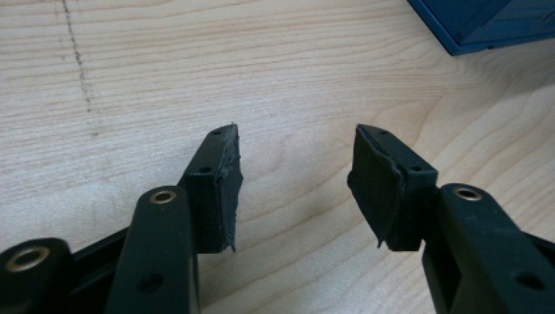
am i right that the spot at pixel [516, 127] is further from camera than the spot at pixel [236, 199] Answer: Yes.
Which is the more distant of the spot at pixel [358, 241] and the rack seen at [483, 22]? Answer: rack seen at [483, 22]
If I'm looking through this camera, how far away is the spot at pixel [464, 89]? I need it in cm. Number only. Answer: 18.3
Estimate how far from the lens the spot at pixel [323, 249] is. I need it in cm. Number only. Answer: 10.6
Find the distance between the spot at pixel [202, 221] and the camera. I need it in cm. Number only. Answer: 7.4
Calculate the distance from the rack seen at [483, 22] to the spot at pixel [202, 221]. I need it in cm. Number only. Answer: 20.6
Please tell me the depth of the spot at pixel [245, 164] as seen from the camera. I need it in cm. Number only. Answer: 11.2
